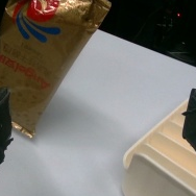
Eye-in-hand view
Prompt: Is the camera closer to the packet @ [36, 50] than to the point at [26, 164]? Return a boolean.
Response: true

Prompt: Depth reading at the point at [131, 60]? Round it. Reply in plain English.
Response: About 54 centimetres.

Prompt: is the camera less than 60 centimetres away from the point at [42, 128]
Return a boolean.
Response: true

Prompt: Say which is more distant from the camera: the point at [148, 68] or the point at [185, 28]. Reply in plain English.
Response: The point at [185, 28] is farther.

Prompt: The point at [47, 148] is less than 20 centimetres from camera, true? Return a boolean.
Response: false

